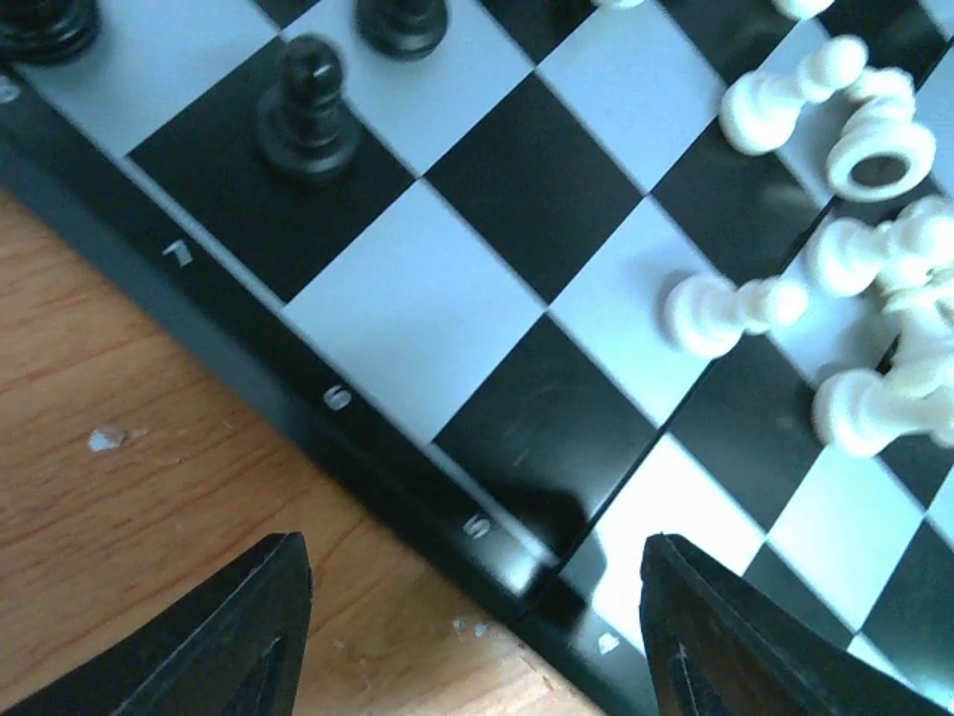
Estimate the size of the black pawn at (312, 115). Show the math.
Physical size ≈ 2.5 cm
Edge pixels: (286, 174), (339, 58)
Size in pixels = sqrt((339 - 286)^2 + (174 - 58)^2) = 128 px
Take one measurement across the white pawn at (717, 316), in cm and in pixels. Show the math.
Physical size ≈ 2.9 cm
Edge pixels: (664, 316), (799, 316)
Size in pixels = 799 - 664 = 135 px
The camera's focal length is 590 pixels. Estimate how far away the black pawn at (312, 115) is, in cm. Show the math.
Depth = focal length * physical size / size in pixels = 590 * 2.5 / 128 = 11.5 cm
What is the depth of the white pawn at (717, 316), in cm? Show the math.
Depth = focal length * physical size / size in pixels = 590 * 2.9 / 135 = 12.7 cm
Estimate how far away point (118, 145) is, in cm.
11.2
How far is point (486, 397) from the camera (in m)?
0.127
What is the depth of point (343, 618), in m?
0.107
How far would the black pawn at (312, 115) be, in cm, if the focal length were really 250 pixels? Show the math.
Depth = focal length * physical size / size in pixels = 250 * 2.5 / 128 = 4.9 cm
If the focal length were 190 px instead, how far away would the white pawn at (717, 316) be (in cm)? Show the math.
Depth = focal length * physical size / size in pixels = 190 * 2.9 / 135 = 4.1 cm
